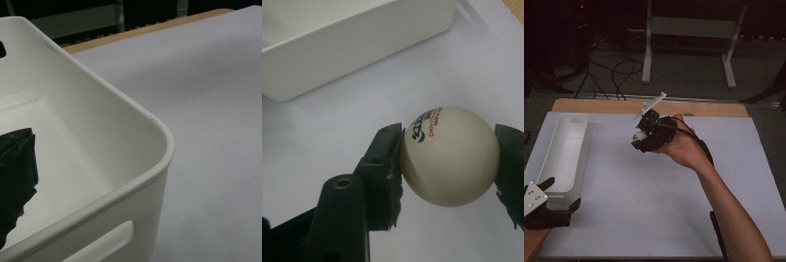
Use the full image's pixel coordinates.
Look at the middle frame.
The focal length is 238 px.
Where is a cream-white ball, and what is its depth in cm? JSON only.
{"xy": [450, 156], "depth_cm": 8.0}
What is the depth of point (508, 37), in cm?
35.3
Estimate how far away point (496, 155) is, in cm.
8.7
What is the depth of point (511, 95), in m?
0.32
